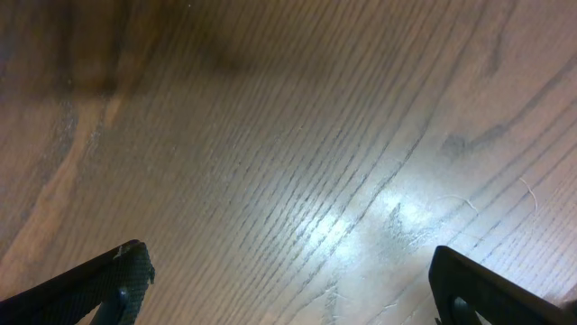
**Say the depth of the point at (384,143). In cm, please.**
About 18.6 cm from the camera.

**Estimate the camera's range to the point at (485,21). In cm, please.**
Estimated at 17.1 cm.

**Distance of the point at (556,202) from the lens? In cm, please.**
Close to 21.5 cm.

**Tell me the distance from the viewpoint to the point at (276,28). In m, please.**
It's about 0.159 m away.

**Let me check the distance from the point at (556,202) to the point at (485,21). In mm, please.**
Roughly 147 mm in a straight line.

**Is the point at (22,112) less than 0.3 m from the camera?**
yes

